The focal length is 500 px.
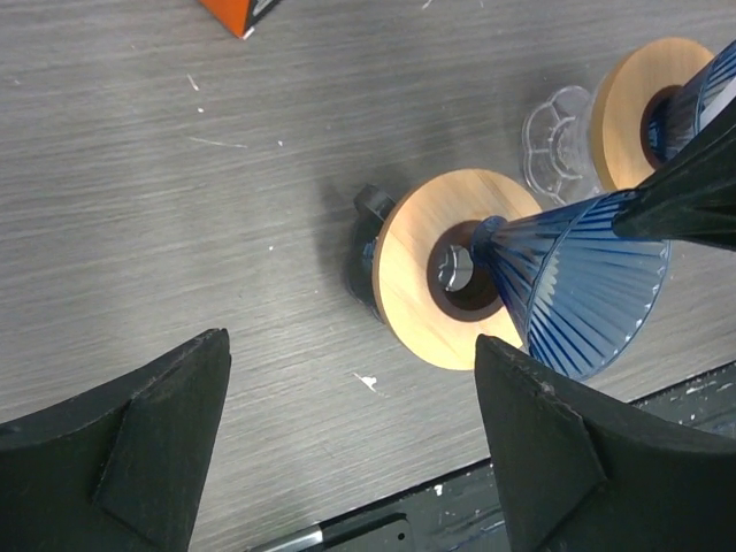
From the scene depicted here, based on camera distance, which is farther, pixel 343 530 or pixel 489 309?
pixel 343 530

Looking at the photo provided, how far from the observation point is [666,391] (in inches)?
19.34

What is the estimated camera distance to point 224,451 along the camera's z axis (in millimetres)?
355

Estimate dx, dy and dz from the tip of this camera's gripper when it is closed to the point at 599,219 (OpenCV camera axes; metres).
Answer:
(0.115, -0.046, 0.088)

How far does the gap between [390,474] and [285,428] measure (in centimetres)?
9.8

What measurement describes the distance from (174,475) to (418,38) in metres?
0.353

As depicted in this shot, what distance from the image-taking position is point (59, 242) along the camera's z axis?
30.7 cm

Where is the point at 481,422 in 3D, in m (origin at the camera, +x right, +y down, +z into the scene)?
(0.096, 0.125, 0.423)

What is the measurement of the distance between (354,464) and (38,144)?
312 millimetres

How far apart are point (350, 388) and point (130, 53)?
27.4cm

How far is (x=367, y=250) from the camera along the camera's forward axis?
0.374 m

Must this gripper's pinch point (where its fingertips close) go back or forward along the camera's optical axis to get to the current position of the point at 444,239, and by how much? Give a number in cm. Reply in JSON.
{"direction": "forward", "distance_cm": 13.9}

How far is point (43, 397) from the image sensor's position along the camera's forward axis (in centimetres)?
31.3

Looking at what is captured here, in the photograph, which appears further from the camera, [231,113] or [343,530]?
[343,530]

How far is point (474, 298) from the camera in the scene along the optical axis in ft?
1.001

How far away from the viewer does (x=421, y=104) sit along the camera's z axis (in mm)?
375

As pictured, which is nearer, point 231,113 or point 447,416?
point 231,113

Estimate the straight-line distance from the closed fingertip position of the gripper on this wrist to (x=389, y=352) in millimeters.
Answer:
244

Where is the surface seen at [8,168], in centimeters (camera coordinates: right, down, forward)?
(-21.8, -6.5, 29.4)

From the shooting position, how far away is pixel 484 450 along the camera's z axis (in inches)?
16.88

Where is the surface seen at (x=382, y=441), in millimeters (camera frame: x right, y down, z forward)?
(11, 132, 396)

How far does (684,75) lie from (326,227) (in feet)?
0.860

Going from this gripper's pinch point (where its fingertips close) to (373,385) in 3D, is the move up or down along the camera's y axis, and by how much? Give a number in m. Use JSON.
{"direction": "down", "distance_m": 0.067}

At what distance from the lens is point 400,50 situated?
366mm

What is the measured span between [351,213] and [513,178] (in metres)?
0.141
